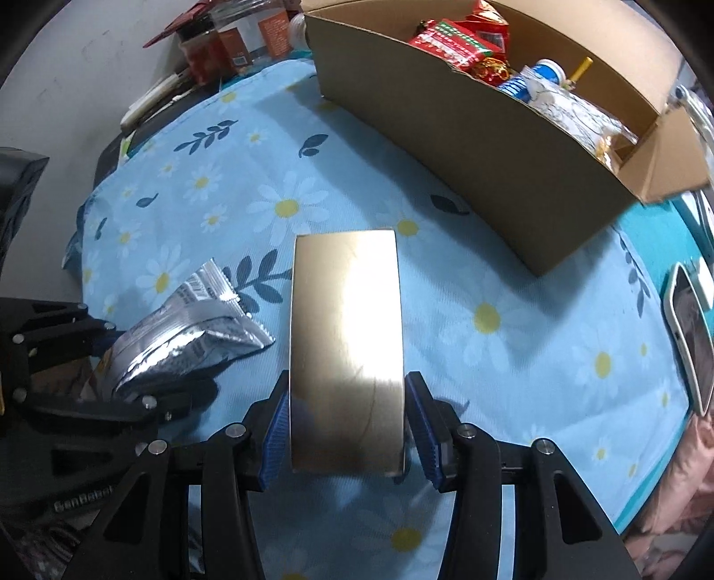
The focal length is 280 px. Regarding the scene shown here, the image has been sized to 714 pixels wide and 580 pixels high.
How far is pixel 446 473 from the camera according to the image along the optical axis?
6.1 centimetres

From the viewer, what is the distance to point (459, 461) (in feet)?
0.21

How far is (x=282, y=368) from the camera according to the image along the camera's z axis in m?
0.13

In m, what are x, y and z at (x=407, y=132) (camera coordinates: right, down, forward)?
(0.034, -0.105, 0.142)

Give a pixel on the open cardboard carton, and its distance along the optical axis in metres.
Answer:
(469, 134), 0.102 metres

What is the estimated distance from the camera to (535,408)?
0.12 m

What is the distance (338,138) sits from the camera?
0.17m

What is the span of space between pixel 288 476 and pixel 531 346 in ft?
0.47

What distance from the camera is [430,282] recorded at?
13.9 centimetres

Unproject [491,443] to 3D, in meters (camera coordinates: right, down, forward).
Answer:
(0.041, 0.041, 0.066)

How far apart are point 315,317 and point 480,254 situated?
0.335ft

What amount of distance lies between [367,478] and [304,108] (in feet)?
0.87

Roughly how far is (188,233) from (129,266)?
63 mm

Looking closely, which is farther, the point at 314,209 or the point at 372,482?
the point at 314,209

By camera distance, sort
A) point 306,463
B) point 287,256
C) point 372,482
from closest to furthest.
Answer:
point 306,463
point 372,482
point 287,256

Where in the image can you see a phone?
[687, 330]

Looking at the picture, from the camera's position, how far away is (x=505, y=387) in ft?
0.40

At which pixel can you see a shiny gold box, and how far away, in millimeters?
(346, 339), 92 millimeters

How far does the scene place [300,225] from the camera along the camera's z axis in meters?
0.15

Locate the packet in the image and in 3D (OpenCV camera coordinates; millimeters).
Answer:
(188, 344), at (-70, 17, 102)

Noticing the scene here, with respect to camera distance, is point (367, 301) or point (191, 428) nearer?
point (367, 301)
